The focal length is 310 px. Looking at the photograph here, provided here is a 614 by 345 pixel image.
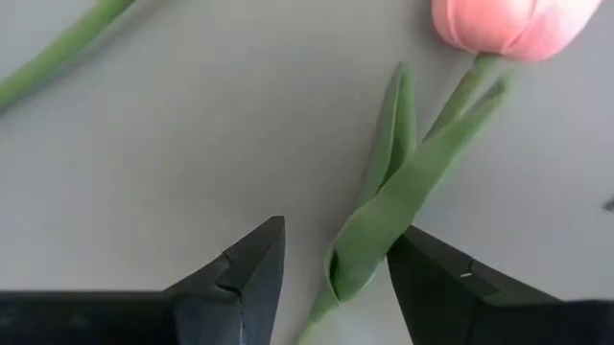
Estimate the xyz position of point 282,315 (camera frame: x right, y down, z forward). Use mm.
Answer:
(-11, 61, 132)

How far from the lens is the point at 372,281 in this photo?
12.6 cm

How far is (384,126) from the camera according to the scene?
99mm

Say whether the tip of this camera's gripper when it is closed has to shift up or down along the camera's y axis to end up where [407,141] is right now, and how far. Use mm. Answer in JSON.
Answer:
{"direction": "up", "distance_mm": 29}

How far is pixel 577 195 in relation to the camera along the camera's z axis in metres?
0.109

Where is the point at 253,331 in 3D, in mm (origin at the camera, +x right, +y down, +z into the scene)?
(-12, 34, 66)

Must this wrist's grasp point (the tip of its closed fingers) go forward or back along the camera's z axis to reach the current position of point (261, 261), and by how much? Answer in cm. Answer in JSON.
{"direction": "back", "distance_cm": 3.9}

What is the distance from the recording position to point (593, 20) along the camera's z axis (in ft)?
0.287

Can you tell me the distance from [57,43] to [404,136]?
109 mm

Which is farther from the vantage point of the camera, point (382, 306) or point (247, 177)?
point (382, 306)

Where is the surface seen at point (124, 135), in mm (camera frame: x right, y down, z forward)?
(-60, -13, 101)

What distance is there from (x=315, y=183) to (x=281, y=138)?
0.020m

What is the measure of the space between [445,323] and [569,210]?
0.080 m

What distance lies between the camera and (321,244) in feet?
0.387

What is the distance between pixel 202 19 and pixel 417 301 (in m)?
0.097

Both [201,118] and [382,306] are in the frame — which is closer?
[201,118]

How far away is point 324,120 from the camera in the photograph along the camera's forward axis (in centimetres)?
9.9

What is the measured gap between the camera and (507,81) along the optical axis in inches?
3.70

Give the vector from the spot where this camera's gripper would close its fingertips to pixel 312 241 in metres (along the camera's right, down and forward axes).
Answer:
(-0.009, 0.007, 0.008)

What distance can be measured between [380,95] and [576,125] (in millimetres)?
65

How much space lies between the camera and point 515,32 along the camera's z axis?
75 millimetres

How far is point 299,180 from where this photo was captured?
107 mm

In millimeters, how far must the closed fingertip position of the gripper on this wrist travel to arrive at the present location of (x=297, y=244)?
19

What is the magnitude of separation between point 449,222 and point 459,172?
0.020m

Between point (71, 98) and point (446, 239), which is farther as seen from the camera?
point (446, 239)
